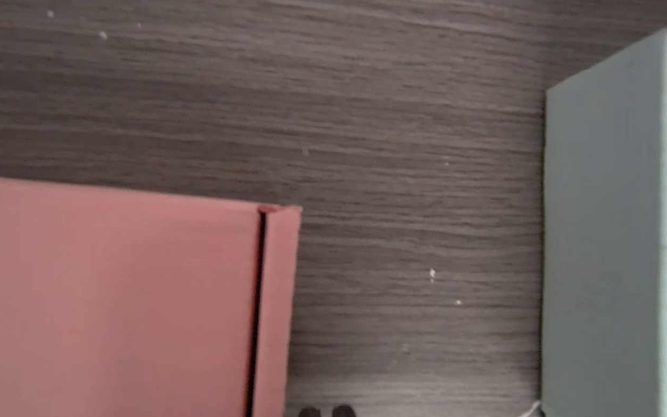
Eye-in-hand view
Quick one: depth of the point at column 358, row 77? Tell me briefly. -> Around 0.116m.
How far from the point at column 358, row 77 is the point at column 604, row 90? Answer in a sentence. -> I'd say 0.066m.
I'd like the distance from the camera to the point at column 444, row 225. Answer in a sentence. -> The point at column 444, row 225 sits about 0.118m away.
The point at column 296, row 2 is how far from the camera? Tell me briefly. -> Roughly 0.114m.
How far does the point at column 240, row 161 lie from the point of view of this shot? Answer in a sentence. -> Its depth is about 0.110m.
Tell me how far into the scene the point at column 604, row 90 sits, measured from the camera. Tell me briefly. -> Around 0.097m.
